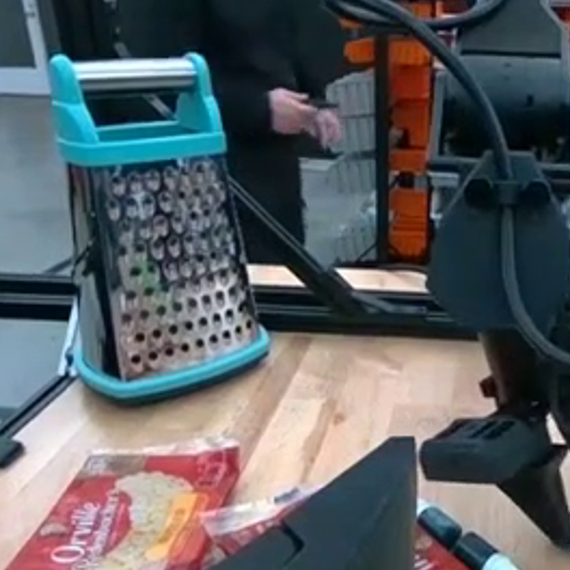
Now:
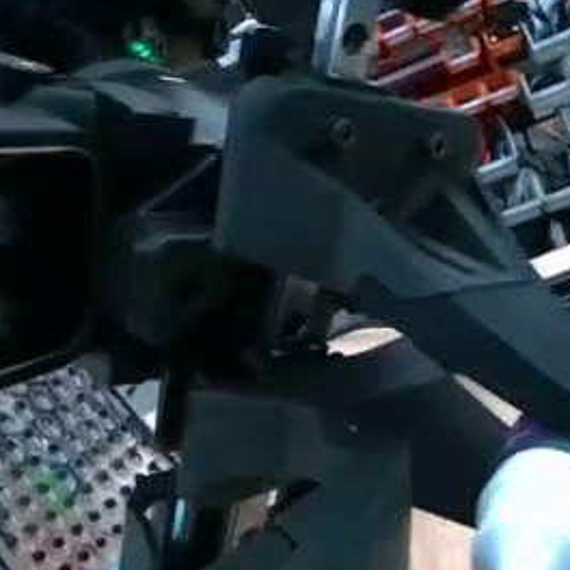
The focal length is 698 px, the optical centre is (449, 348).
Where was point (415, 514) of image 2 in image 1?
[434, 428]
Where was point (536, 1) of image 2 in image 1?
out of view
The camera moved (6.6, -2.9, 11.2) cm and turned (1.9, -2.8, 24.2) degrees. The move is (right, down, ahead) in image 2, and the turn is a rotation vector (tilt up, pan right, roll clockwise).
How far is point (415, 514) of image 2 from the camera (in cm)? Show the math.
Same point in image 1: (434, 428)
Lens distortion: small
Without the rotation = (434, 428) rotated by (-1.9, 2.8, -24.2) degrees = (506, 443)
Shift in x = 506 - 415 = 91 px
Pixels from centre = 506 - 449 = 57 px
Depth = (focal length * move right - pixels from centre * move ahead) / shift = (698 * 6.6 - 57 * 11.2) / 91 = (4606.8 - 638.4) / 91 = 3968.4 / 91 = 43.6 cm
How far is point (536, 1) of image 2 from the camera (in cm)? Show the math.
Same point in image 1: out of view, so can't triangulate
Estimated depth ≈ 203.4 cm
